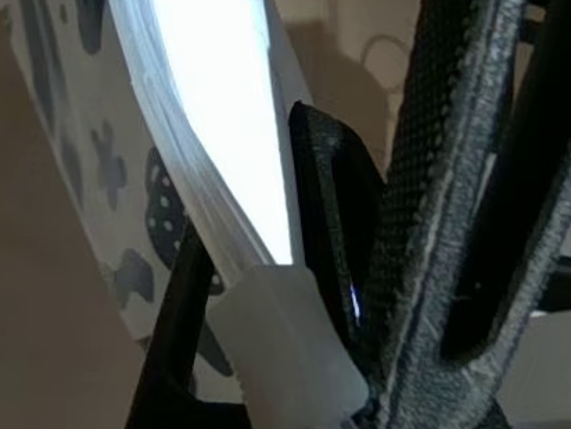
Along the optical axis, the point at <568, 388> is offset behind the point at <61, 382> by 11 cm.
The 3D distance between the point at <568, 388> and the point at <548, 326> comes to 3 cm.
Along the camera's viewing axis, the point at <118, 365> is 28 cm out.
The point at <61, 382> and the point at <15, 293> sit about 3 cm from each other.
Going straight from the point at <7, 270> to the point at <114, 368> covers 4 cm.
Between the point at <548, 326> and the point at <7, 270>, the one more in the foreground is the point at <7, 270>.
